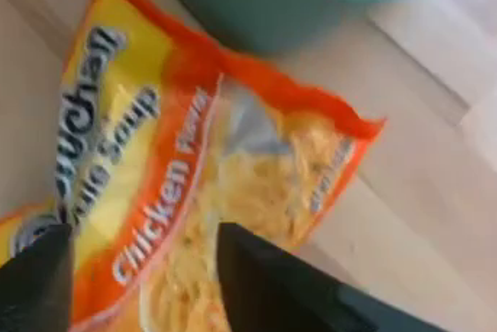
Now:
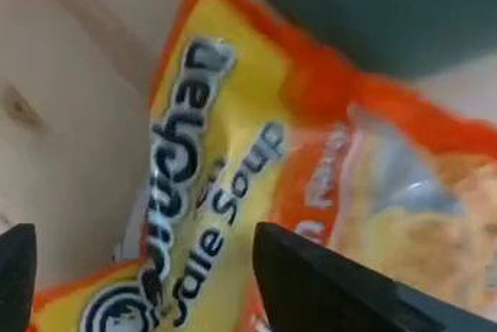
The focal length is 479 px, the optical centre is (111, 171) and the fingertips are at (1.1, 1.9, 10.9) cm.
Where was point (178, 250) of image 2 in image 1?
[77, 182]
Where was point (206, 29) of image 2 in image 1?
[104, 19]
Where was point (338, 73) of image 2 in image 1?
[207, 52]
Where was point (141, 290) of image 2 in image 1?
[55, 217]
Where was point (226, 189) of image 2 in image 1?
[109, 137]
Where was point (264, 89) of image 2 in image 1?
[146, 64]
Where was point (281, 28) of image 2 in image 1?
[166, 17]
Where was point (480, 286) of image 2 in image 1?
[306, 208]
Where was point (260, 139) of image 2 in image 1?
[137, 101]
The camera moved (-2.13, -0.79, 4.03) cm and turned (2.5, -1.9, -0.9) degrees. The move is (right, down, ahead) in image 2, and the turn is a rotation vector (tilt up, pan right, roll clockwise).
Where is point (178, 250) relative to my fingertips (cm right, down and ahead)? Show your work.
Match in image 1: (77, 182)
Lens distortion: small
Corrected for the turn = (77, 182) rotated by (-2.5, 1.9, 0.9) degrees = (93, 202)
Shift in x = 93 - 178 = -85 px
Pixels from centre = 93 - 111 = -18 px
Depth = (focal length * move right - pixels from centre * move ahead) / shift = (479 * (-2.13) - (-18) * 4.03) / (-85) = (-1020.27 - (-72.54)) / (-85) = -947.73 / (-85) = 11.1 cm
Right of the camera = (x - centre x) * depth / focal length = (178 - 111) * 11.1 / 479 = 1.6 cm
Down from the camera = (y - centre y) * depth / focal length = (250 - 171) * 11.1 / 479 = 1.8 cm
Offset = (right, down, depth) - fingertips = (1.6, 1.8, 11.1) - (1.1, 1.9, 10.9) = (0.5, -0.1, 0.2) cm
Between the fingers? yes
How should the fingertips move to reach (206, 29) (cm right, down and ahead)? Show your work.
Match in image 1: (104, 19)
Lens distortion: small
Corrected for the turn = (104, 19) rotated by (-2.5, 1.9, 0.9) degrees = (122, 42)
Shift in x = 122 - 206 = -84 px
Pixels from centre = 122 - 111 = 11 px
Depth = (focal length * move right - pixels from centre * move ahead) / shift = (479 * (-2.13) - 11 * 4.03) / (-84) = (-1020.27 - 44.33) / (-84) = -1064.6 / (-84) = 12.7 cm
Right of the camera = (x - centre x) * depth / focal length = (206 - 111) * 12.7 / 479 = 2.5 cm
Down from the camera = (y - centre y) * depth / focal length = (29 - 171) * 12.7 / 479 = -3.8 cm
Offset = (right, down, depth) - fingertips = (2.5, -3.8, 12.7) - (1.1, 1.9, 10.9) = (1.4, -5.7, 1.8) cm
Between the fingers? no
